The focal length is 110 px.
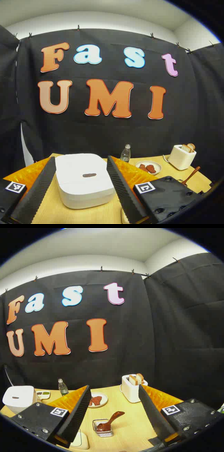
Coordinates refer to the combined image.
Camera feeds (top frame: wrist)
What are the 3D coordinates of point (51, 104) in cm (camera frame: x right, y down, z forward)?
(-48.7, -7.3, 79.4)

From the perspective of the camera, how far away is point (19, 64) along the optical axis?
0.68 metres

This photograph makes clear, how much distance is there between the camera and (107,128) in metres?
0.85

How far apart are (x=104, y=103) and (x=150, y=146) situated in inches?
23.20

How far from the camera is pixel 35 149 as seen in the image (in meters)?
0.83

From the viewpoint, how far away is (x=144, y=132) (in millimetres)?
898

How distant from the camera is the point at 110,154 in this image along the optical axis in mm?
881

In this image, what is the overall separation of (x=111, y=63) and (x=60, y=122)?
68.9 centimetres

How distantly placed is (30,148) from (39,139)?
0.15 metres

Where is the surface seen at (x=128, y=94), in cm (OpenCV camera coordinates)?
(13.0, -15.2, 84.3)

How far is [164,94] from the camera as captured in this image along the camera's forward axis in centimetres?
89.3

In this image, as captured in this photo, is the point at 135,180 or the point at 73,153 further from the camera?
the point at 73,153

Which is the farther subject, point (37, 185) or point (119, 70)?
point (119, 70)

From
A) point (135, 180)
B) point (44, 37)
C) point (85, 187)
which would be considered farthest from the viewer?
point (44, 37)

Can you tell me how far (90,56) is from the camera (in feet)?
2.57

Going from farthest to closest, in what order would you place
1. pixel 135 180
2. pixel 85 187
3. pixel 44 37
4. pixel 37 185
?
1. pixel 44 37
2. pixel 85 187
3. pixel 135 180
4. pixel 37 185

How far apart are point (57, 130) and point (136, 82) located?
788 millimetres

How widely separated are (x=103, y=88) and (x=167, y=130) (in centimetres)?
72.1

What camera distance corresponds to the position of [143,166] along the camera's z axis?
0.67 meters

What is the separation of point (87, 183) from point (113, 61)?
90.9 centimetres

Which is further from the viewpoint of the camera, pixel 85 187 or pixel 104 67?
pixel 104 67

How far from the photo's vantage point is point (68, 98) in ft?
2.60

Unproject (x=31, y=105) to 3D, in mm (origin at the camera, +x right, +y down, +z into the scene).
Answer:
(-696, -67, 784)
